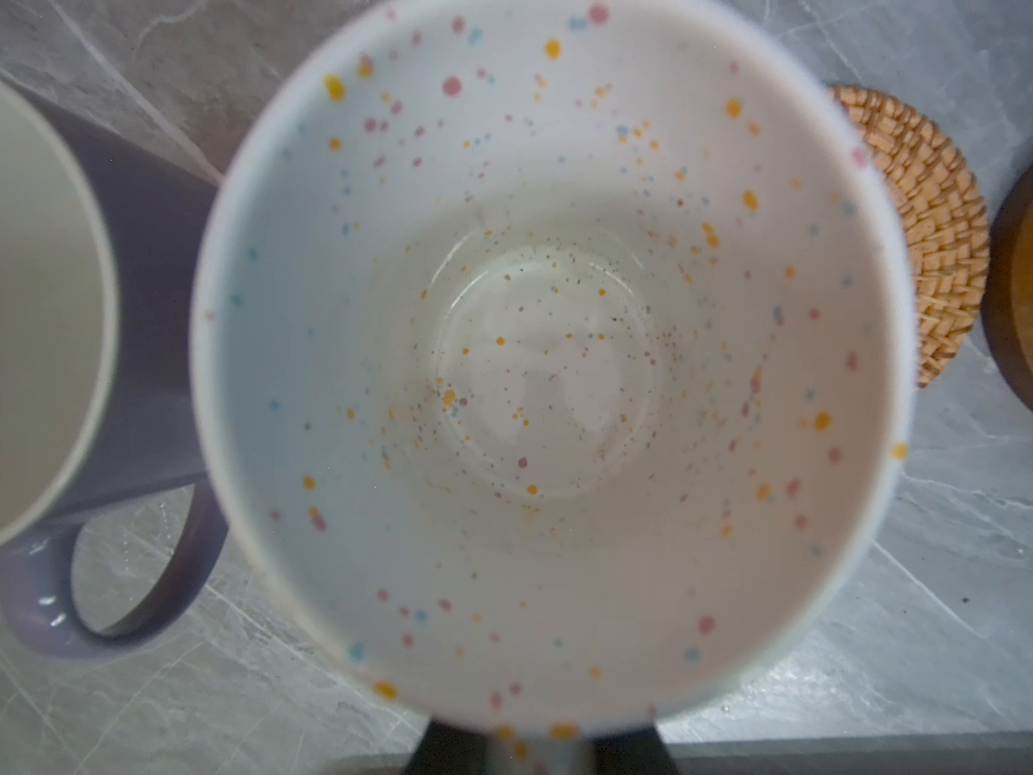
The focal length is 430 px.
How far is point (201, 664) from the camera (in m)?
0.179
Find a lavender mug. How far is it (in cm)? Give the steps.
Location: (118, 450)
Edge pixels: (81, 119), (81, 656)
Span in pixels = 656 - 119 = 537 px
Actual span ~ 11.0 cm
Distance from the camera = focal length * actual span / span in pixels = 430 * 11.0 / 537 = 8.8 cm
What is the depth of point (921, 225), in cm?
14.6
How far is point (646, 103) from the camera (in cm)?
6.4
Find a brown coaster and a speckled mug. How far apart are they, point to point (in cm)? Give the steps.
Brown coaster: pixel (931, 184), depth ~ 14.5 cm
Speckled mug: pixel (557, 345), depth ~ 14.2 cm
Gap across the image ~ 13.6 cm
Depth gap = 14.5 - 14.2 = 0.3 cm
Straight-line distance = sqrt(gap across the image**2 + depth gap**2) = sqrt(13.6**2 + 0.3**2) = 13.6 cm
